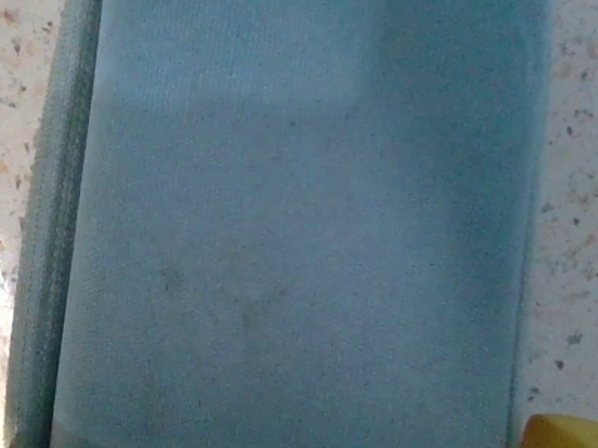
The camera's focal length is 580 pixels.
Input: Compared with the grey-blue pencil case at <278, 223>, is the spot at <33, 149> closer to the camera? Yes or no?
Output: No.
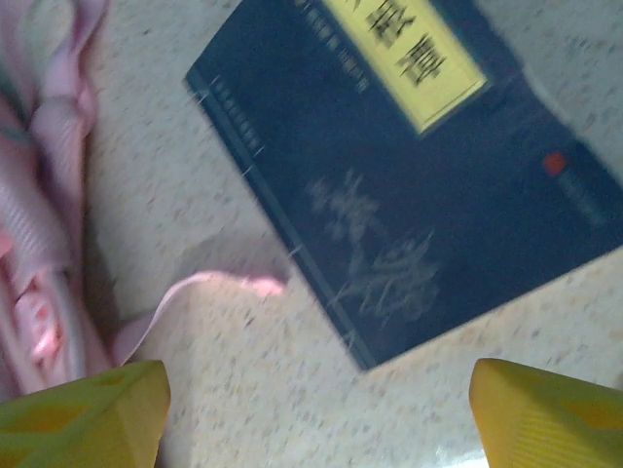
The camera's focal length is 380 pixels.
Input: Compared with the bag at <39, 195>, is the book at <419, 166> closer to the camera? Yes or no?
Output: Yes.
